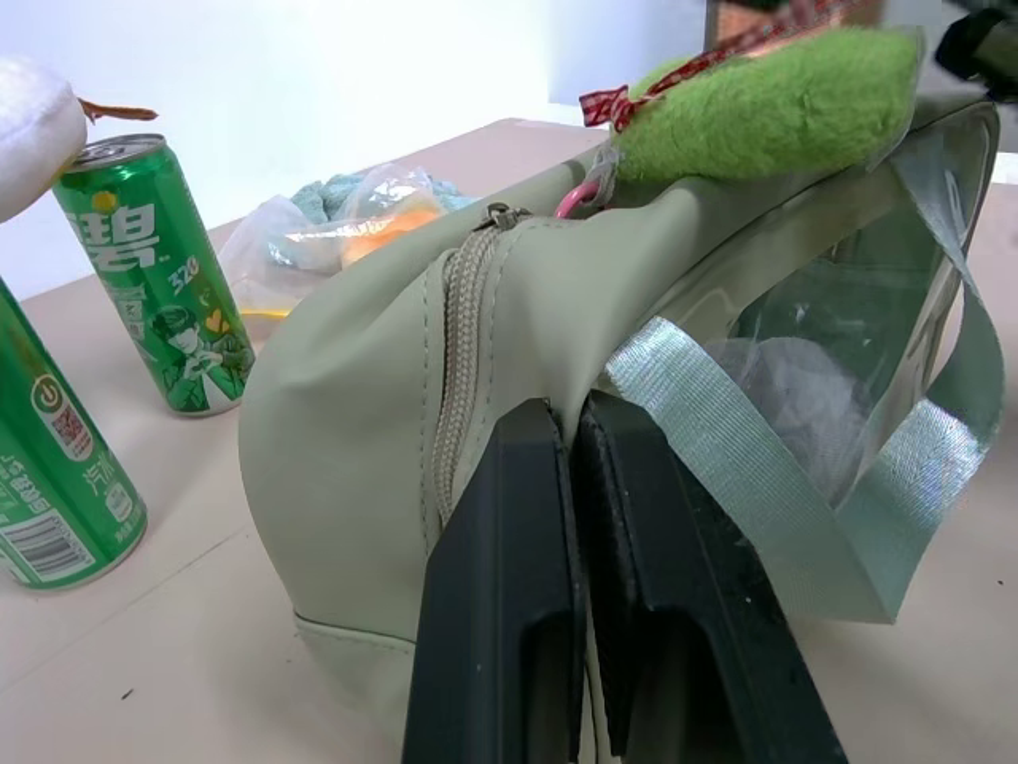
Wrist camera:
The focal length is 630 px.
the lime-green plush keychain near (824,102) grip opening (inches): 0.8
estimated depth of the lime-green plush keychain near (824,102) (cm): 10.2
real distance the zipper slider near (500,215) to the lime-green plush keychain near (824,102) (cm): 6.1
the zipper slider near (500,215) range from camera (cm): 12.9
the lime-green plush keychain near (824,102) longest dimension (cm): 5.1
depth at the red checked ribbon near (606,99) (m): 0.142
